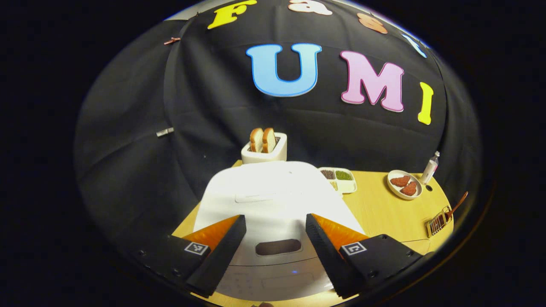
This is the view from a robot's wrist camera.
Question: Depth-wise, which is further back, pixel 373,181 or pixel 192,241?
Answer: Pixel 373,181.

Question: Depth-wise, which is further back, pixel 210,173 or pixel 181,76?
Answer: Pixel 210,173.

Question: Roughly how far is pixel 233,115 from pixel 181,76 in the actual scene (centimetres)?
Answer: ~42.6 cm.

